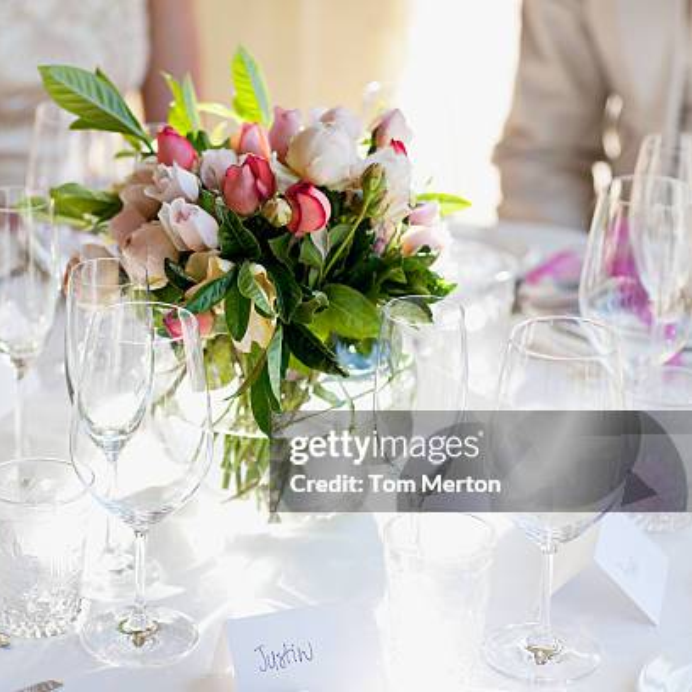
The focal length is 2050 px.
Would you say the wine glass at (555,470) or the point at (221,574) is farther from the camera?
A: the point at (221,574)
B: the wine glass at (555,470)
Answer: A
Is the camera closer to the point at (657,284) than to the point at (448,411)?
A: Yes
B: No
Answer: B
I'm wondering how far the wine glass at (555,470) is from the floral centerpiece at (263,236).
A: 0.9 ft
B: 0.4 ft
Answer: A
